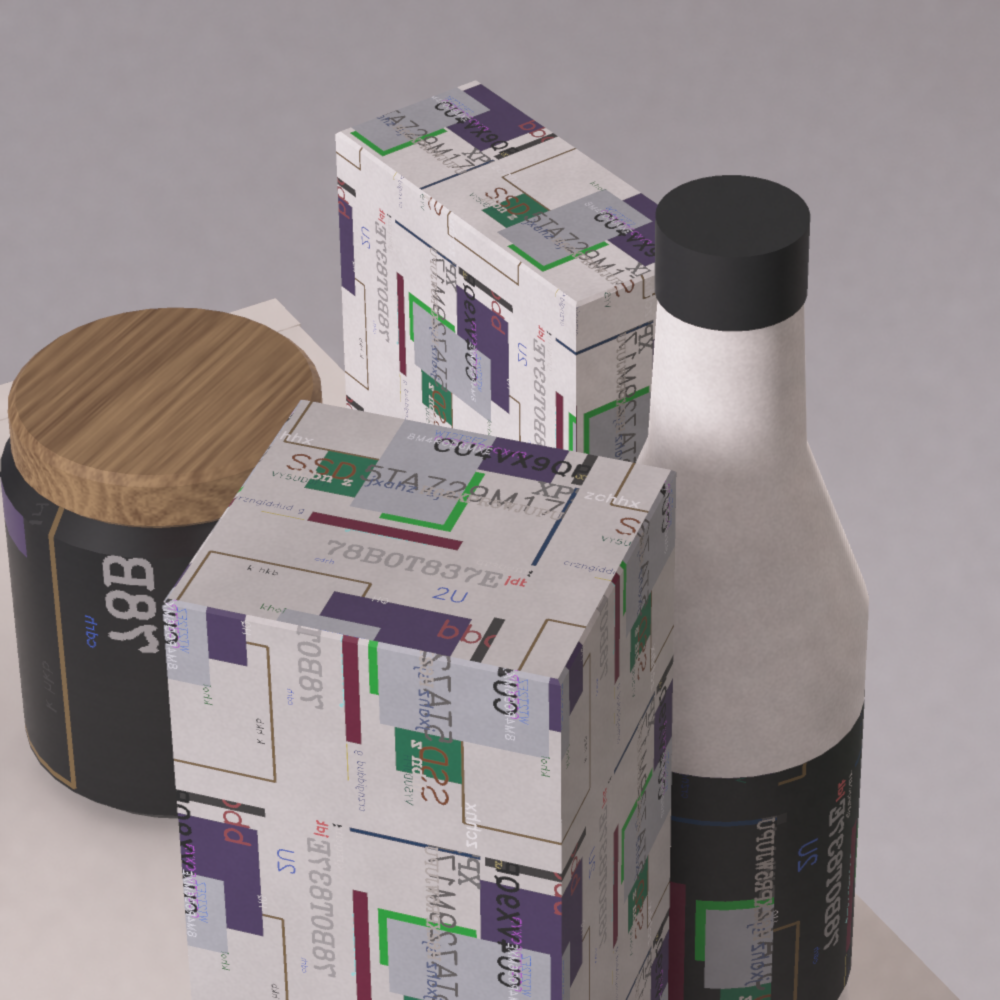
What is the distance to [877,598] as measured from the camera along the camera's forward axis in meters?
2.874

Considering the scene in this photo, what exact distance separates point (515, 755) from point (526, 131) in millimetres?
223

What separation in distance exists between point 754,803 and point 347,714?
0.125m

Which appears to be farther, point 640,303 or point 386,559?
point 640,303

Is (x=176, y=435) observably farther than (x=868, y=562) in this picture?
No

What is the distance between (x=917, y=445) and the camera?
302.1cm

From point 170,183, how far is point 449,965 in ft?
8.429

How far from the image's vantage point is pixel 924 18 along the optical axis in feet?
11.574

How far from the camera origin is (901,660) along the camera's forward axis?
2.818m

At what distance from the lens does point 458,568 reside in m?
0.770

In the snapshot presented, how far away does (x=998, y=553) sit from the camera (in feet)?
9.562

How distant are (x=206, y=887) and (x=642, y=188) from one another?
8.320 ft

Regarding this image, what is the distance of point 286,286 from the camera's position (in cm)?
320.2

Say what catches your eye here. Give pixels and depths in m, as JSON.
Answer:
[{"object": "bottle", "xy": [753, 610], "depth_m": 0.835}]

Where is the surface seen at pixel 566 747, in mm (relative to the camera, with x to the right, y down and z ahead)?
(12, 45, 755)

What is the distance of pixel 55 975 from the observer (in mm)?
977

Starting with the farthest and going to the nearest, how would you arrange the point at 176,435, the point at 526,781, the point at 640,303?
the point at 176,435
the point at 640,303
the point at 526,781

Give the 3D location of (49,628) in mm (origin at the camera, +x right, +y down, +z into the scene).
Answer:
(-107, 31, 995)
